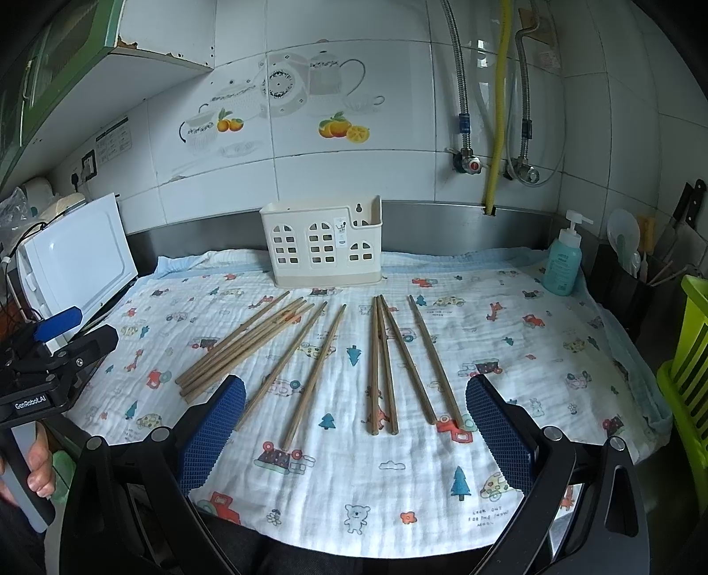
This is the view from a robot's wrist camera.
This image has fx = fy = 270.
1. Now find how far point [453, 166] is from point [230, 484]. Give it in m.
about 0.623 m
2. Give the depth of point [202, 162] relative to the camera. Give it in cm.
about 49.4 cm
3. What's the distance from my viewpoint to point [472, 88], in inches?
about 15.2 in
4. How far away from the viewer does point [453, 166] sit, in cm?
about 48.6 cm
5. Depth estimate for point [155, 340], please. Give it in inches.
about 14.1 in
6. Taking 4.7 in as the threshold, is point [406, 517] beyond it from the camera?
yes
